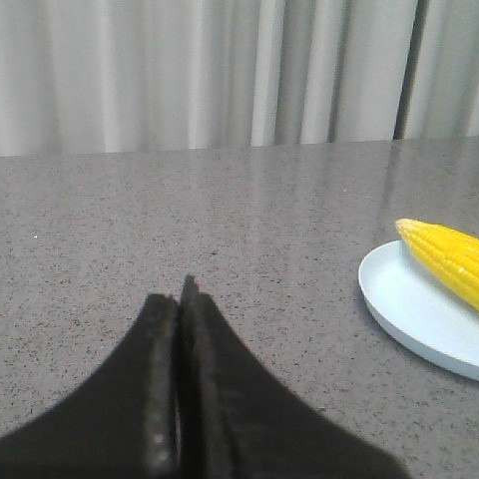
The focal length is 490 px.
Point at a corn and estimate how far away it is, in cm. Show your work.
Position in the image: (458, 258)
Edges: (442, 281), (473, 238)
Size in the image = √((473 - 442)² + (281 - 238)²) = 53 px
Real size ≈ 4.5 cm
Distance = focal length × real size / size in the image = 490 × 4.5 / 53 = 41.6 cm
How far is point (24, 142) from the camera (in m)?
0.761
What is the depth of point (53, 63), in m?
0.734
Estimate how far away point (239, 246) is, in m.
0.494
